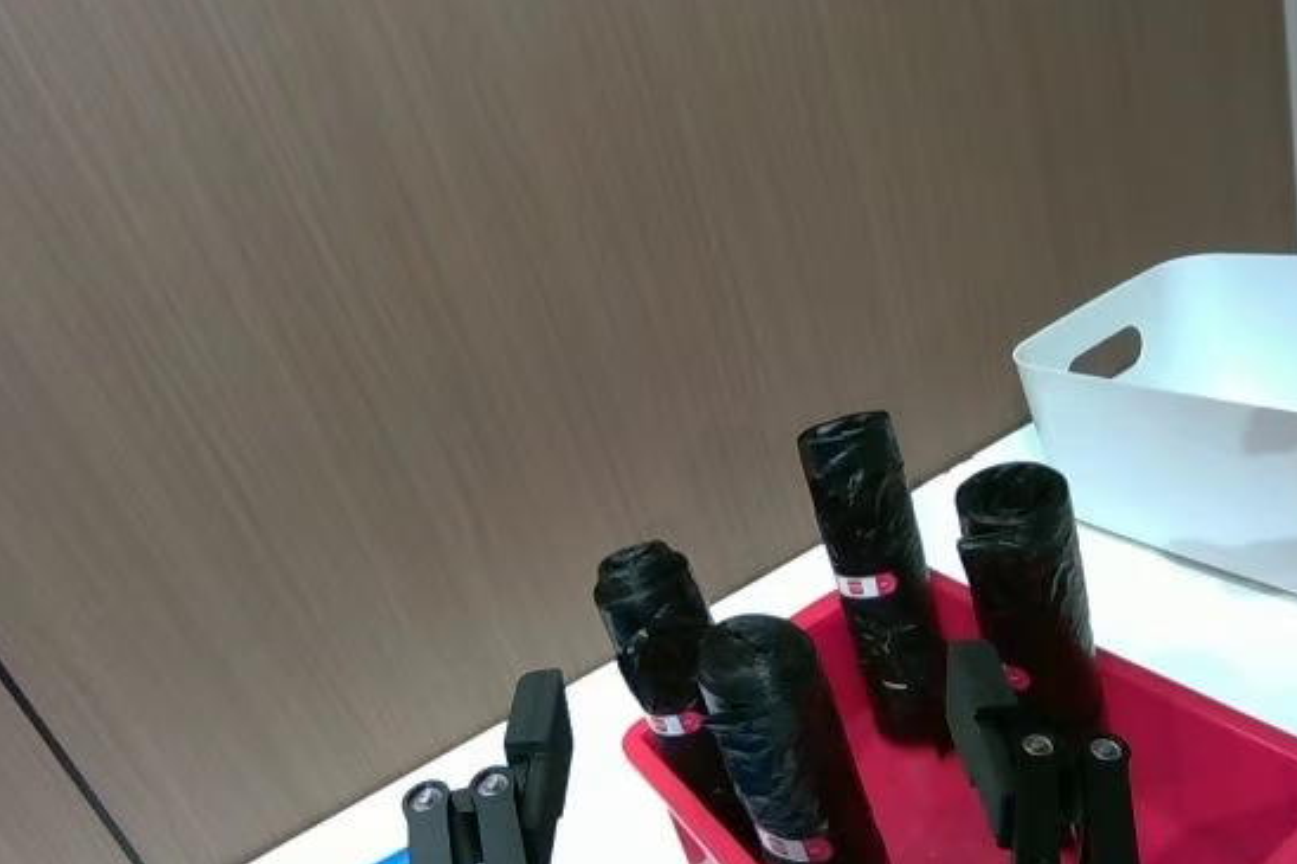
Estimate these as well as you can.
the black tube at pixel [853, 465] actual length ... 16.2 cm
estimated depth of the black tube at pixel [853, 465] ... 42.2 cm
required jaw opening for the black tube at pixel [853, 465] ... 4.2 cm
